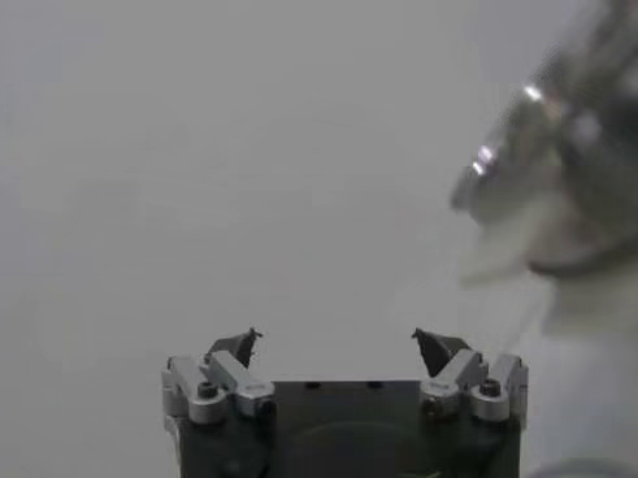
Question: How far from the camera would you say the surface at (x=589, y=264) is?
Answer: 8.7 inches

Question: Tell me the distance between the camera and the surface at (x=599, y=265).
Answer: 8.6 inches

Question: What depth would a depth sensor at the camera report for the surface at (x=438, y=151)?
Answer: 24.7 inches

